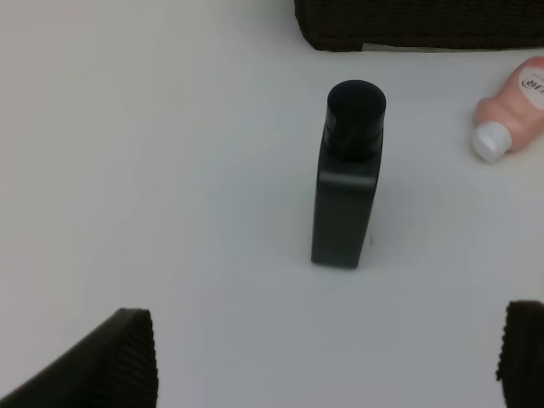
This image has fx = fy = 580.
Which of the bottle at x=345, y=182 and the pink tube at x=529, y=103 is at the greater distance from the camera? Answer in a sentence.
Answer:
Of the bottle at x=345, y=182 and the pink tube at x=529, y=103, the more remote from the camera is the pink tube.
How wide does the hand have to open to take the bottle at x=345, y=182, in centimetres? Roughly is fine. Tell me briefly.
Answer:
The width of the bottle at x=345, y=182 is 3 cm.
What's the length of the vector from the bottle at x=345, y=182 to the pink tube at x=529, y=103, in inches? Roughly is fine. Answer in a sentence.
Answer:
The estimated distance from the pink tube at x=529, y=103 to the bottle at x=345, y=182 is 9 in.
